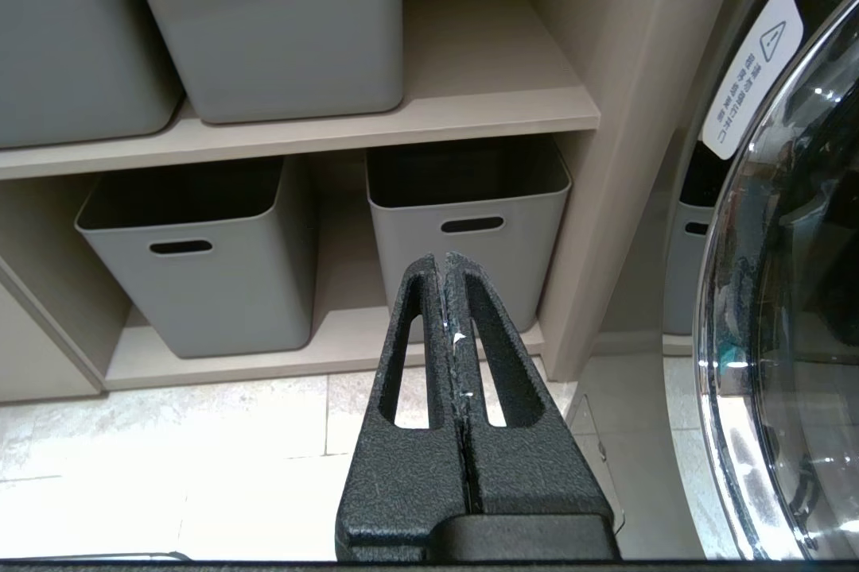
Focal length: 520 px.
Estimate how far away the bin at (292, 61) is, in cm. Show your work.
Physical size: about 22.3 cm
Edge pixels: (174, 61), (401, 61)
Size in the image = 401 - 174 = 227 px
Distance from the camera = focal length * physical size / size in the image = 520 * 22.3 / 227 = 51.1 cm
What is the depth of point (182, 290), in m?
0.717
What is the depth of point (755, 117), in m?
0.304
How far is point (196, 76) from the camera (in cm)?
51.8
